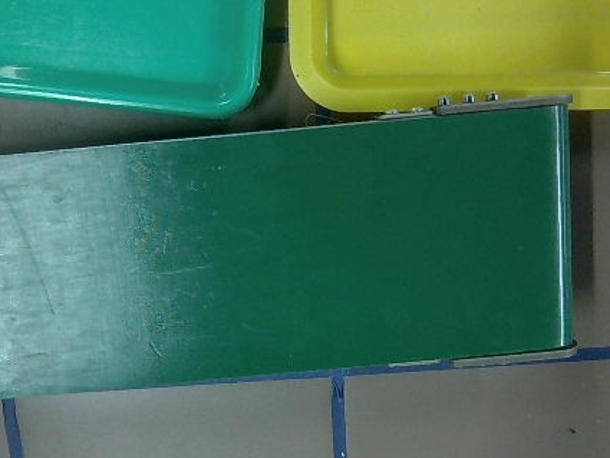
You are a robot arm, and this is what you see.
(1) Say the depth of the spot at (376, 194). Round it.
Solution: 0.39 metres
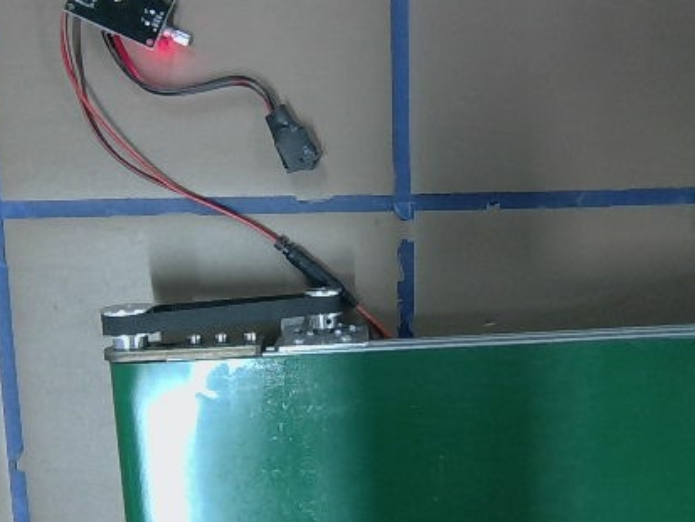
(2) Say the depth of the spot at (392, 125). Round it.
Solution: 0.46 metres
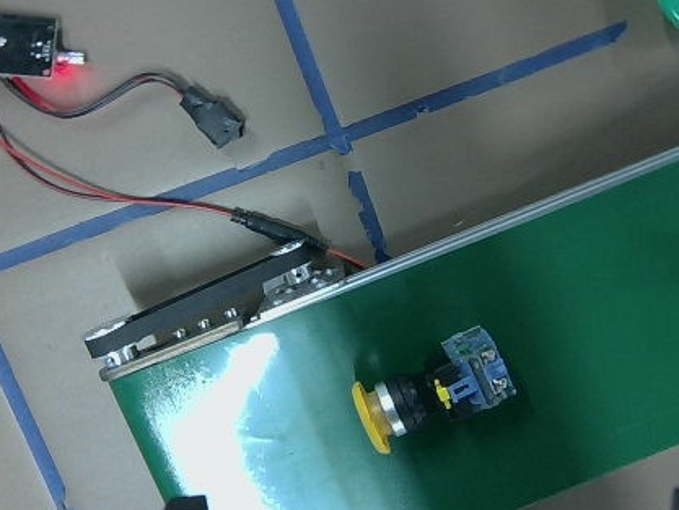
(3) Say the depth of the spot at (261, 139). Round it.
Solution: 0.45 metres
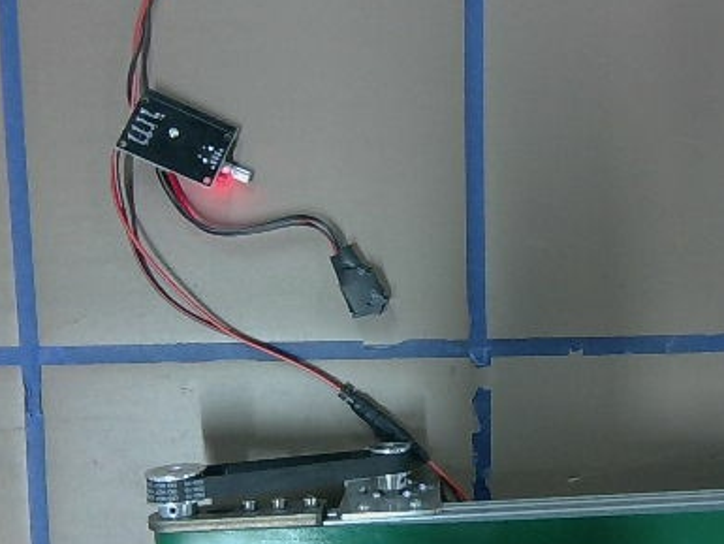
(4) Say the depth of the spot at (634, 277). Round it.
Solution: 0.46 metres
